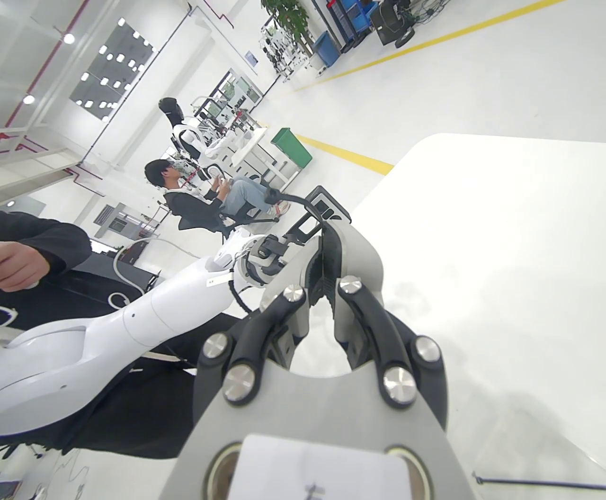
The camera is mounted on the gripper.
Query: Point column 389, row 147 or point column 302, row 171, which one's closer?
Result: point column 389, row 147
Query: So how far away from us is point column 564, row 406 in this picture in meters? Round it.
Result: 0.2
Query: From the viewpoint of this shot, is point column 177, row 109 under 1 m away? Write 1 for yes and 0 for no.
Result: 0
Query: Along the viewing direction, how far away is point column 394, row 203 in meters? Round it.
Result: 0.4
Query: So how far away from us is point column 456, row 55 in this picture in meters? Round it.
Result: 1.8
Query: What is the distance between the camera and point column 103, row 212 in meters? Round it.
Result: 4.9
